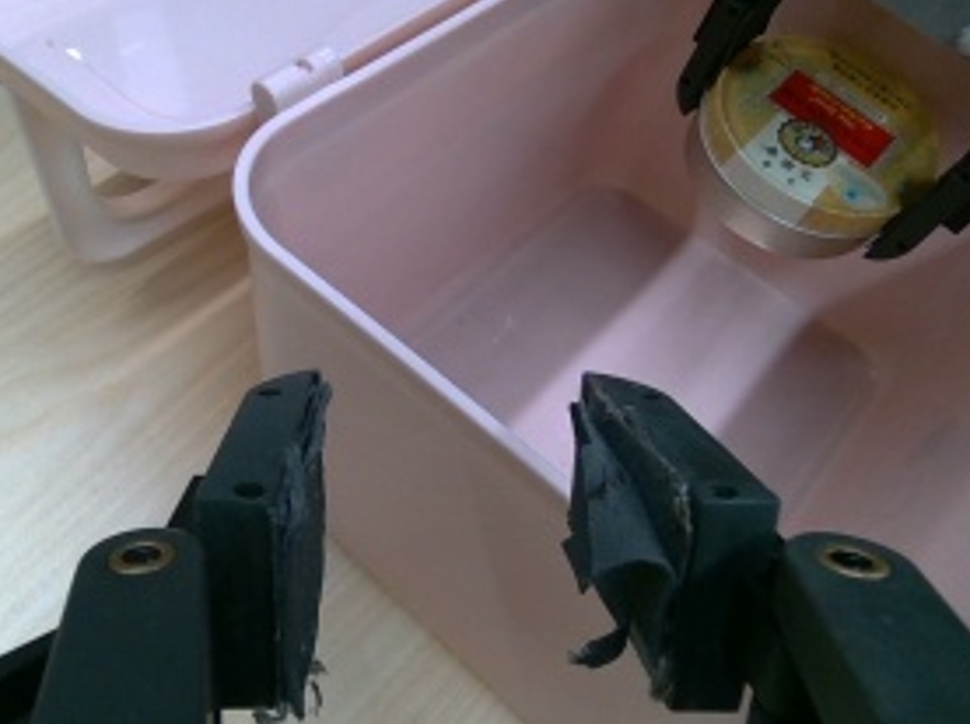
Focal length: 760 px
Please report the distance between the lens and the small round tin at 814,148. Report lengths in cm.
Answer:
Approx. 22.2 cm
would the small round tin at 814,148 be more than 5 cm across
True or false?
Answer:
True
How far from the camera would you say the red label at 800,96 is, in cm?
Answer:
Approx. 22.9 cm
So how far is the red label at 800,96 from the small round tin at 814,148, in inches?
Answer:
Approx. 0.8 in
